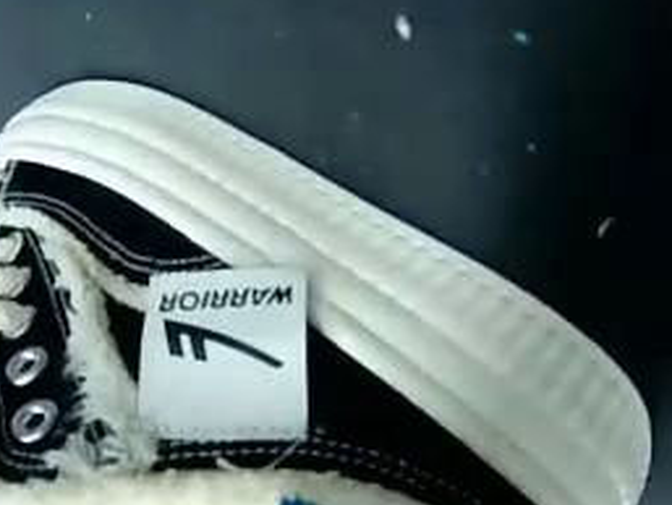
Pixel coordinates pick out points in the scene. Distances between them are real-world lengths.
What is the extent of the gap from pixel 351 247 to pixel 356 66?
0.04 meters

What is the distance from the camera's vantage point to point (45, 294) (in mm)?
130

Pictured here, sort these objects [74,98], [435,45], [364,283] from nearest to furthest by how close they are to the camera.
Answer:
1. [435,45]
2. [364,283]
3. [74,98]

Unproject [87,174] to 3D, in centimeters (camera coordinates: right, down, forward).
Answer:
(-6.8, -2.4, 14.3)

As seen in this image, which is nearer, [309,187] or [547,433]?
[547,433]

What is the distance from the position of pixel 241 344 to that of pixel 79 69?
12.8cm

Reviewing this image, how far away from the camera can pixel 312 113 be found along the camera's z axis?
0.12 meters

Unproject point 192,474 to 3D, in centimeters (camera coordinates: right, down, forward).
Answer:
(-2.6, 4.0, 9.2)

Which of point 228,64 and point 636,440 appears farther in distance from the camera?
point 228,64

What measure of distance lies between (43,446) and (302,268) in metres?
0.07

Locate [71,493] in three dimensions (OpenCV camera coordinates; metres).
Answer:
(-0.049, 0.044, 0.087)

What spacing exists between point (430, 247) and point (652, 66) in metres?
0.07

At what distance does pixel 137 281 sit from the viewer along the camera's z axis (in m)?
0.13

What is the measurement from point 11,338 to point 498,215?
11.9 centimetres

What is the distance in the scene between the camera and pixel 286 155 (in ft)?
0.45

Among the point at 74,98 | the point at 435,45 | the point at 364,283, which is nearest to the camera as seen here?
the point at 435,45

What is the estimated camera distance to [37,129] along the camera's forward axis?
6.27 inches

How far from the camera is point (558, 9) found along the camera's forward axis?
0.245ft

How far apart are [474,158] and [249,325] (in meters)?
0.06

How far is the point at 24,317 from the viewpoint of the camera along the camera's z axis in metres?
0.12

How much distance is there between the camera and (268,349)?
0.11 meters

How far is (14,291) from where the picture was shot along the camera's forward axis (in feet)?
0.44
